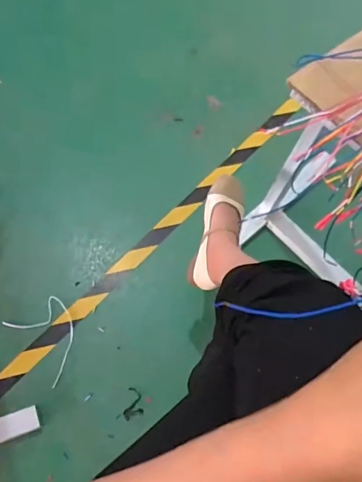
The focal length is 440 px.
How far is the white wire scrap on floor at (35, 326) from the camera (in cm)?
104.3
